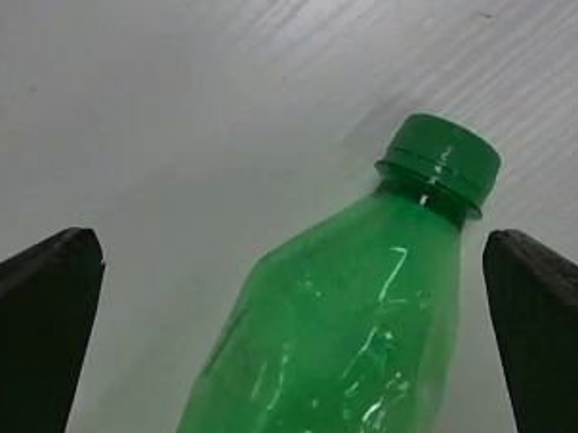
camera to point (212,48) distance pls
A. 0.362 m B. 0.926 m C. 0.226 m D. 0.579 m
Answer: C
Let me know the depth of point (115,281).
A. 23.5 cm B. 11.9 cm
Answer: A
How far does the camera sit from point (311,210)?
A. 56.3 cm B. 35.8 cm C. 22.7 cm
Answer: C
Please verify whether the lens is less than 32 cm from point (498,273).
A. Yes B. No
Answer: A
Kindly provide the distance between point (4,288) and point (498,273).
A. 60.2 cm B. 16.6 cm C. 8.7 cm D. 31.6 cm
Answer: C
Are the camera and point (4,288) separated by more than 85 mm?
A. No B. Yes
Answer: B
